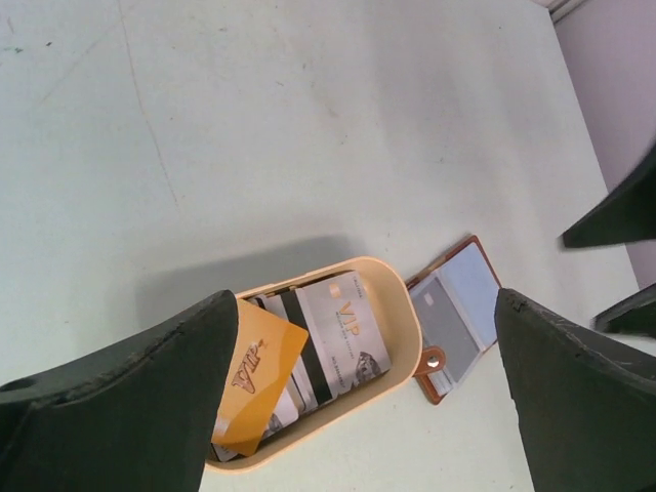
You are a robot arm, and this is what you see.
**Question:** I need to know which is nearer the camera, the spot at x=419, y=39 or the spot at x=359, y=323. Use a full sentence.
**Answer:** Between the spot at x=359, y=323 and the spot at x=419, y=39, the nearer to the camera turns out to be the spot at x=359, y=323.

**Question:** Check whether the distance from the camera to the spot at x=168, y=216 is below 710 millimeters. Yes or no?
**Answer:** Yes.

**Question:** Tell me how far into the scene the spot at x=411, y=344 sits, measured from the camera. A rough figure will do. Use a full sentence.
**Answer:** The distance between the lens and the spot at x=411, y=344 is 348 millimeters.

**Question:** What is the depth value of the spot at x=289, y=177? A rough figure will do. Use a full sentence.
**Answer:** Along the camera's viewing axis, the spot at x=289, y=177 is 378 millimeters out.

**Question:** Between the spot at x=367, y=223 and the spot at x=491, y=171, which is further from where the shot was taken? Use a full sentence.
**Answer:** Of the pair the spot at x=491, y=171 and the spot at x=367, y=223, the one farther out is the spot at x=491, y=171.

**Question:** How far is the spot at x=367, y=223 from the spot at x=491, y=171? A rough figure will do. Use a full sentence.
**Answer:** The estimated distance from the spot at x=491, y=171 to the spot at x=367, y=223 is 213 millimeters.

